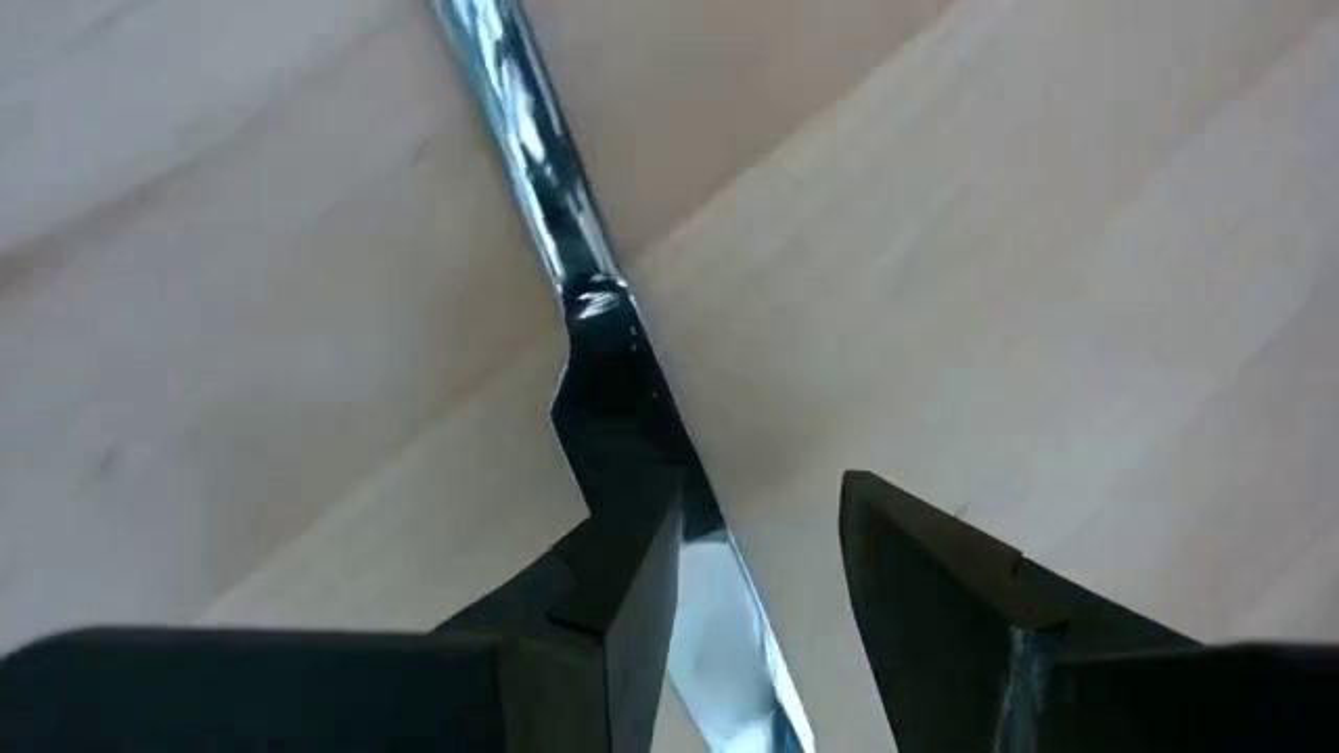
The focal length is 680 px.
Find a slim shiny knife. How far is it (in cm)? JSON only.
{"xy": [727, 666], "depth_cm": 11.1}
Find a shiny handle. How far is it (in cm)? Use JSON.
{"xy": [490, 42], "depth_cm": 8.9}
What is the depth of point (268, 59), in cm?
8.5
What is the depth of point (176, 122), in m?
0.084
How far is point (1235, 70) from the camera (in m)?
0.115
